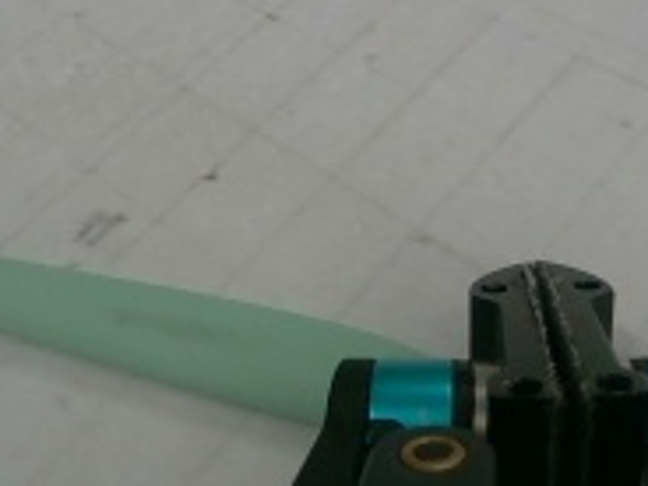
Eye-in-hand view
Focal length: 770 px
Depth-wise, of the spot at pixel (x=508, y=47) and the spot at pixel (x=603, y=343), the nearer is the spot at pixel (x=603, y=343).
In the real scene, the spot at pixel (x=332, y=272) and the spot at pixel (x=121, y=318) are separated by 0.034 m, point to point.
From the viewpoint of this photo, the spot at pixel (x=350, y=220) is 0.132 m away.
